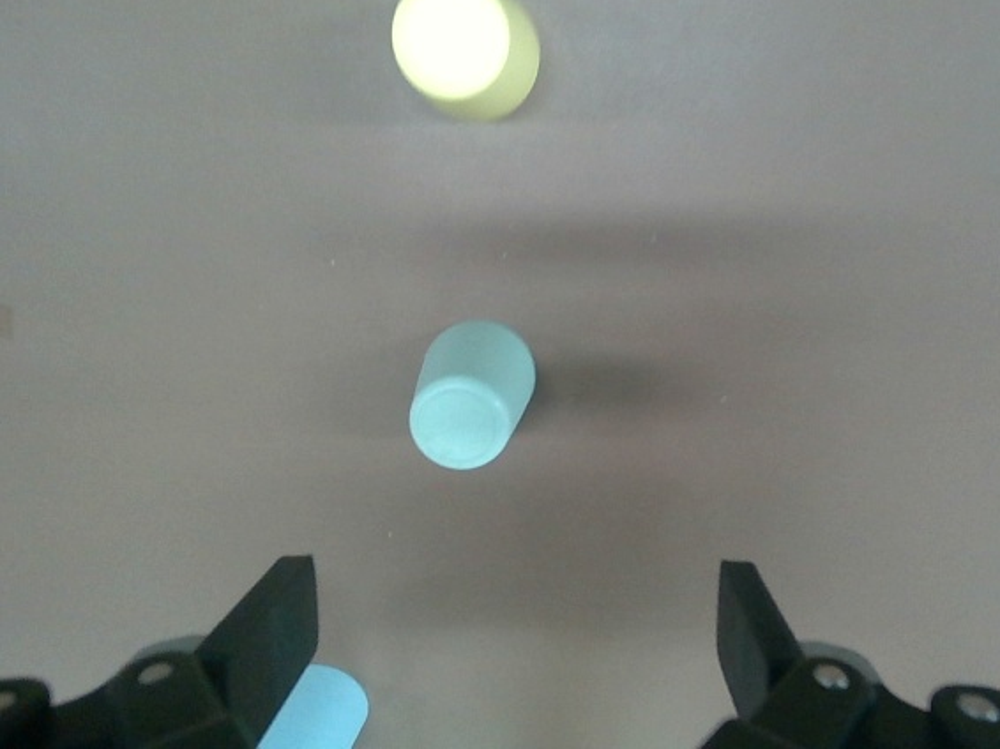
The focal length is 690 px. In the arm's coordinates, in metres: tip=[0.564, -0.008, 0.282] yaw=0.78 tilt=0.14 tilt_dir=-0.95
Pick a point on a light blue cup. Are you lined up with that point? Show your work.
Light blue cup: pixel (477, 373)
Spot straight below the gripper: (558, 306)
Gap right in the picture ≈ -0.044 m
Gap up in the picture ≈ -0.021 m
Picture right, in the arm's axes = (cos(yaw), sin(yaw)) = (cos(0.78), sin(0.78)) = (0.711, 0.703)
Picture up, in the arm's axes = (-sin(yaw), cos(yaw)) = (-0.703, 0.711)
Move = gap right × picture right + gap up × picture up = -0.044 × (0.711, 0.703) + (-0.021) × (-0.703, 0.711) = (-0.017, -0.046) m
New position = tip + move = (0.564, -0.008) + (-0.017, -0.046) = (0.547, -0.054) m
Length of the move = √((-0.017)² + (-0.046)²) = 0.049 m
Lined up (within 0.02 m)? 0.049 ≥ 0.02, so no
